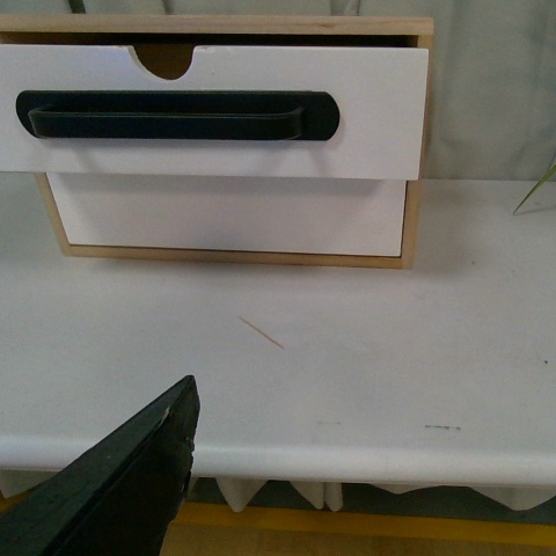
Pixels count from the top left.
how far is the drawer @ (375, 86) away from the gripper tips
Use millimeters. About 223 mm from the drawer @ (375, 86).
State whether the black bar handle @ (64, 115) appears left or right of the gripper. Left, that's it.
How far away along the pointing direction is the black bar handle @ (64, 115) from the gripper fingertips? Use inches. It's 9 in.
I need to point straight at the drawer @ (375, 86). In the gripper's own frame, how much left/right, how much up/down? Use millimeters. Shift 12 mm right and 34 mm up.
